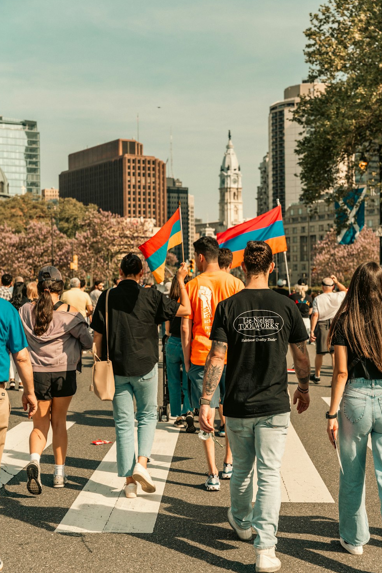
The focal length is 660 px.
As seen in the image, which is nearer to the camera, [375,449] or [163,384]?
[375,449]

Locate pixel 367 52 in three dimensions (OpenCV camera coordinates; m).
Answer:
(6.41, -8.52, 23.93)

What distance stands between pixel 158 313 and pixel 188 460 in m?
2.01

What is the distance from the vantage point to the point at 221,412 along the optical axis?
797 centimetres

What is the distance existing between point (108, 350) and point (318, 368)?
8008mm

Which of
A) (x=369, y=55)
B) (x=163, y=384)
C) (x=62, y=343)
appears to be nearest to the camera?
(x=62, y=343)

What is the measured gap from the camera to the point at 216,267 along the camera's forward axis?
20.9 feet

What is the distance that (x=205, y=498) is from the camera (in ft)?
18.9

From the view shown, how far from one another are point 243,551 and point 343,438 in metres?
1.06

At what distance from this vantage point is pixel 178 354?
28.6ft

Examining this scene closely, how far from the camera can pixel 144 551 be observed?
452cm

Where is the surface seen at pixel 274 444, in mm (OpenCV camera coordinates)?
(546, 1027, 4281)

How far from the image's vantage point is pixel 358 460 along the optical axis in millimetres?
4308

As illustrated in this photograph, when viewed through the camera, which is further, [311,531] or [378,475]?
[311,531]

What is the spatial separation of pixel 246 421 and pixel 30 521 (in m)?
2.07

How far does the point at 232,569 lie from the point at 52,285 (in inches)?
123

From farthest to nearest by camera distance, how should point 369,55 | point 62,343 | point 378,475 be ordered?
point 369,55 > point 62,343 > point 378,475

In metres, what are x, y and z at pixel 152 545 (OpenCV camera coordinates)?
(-0.27, 1.82, 4.63)

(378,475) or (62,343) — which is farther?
(62,343)

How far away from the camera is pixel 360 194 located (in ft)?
85.3

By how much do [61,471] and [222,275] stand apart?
2397 millimetres

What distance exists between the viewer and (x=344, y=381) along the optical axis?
4.33m

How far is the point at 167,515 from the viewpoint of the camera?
17.4 ft
